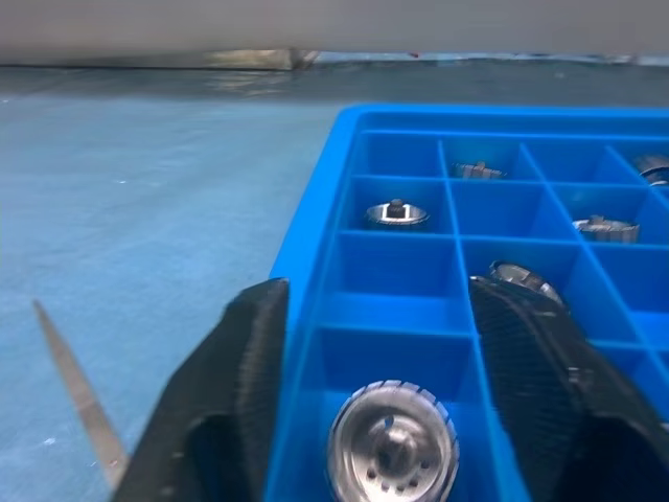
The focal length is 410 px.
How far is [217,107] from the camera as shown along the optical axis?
1.600ft

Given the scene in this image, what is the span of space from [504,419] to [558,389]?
0.069 feet

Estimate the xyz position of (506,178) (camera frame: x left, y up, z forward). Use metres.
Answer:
(-0.108, 0.047, 0.259)

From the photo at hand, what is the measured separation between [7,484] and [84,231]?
0.17 metres

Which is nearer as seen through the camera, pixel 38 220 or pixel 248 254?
pixel 248 254

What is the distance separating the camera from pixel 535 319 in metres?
0.07

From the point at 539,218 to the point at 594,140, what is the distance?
7.9 cm

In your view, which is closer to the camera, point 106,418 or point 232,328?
point 232,328

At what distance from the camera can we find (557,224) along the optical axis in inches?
7.70

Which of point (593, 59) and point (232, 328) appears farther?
point (593, 59)

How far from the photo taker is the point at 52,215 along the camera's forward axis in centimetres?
29.4

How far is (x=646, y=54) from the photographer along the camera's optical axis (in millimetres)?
544

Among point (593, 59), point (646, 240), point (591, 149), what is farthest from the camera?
point (593, 59)

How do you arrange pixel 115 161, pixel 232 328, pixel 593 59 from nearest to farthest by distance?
1. pixel 232 328
2. pixel 115 161
3. pixel 593 59

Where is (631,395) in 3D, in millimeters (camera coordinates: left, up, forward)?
(-44, -21, 60)

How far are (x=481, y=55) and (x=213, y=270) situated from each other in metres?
0.54

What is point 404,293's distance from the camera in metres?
0.20

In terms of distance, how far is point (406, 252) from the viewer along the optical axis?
0.19 m

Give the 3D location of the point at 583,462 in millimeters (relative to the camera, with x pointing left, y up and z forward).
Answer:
(-38, -32, 61)

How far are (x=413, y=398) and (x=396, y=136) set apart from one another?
18.6 centimetres

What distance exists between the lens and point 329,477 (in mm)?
119

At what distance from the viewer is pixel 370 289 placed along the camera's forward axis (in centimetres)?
19.6

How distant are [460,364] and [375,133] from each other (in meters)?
0.17
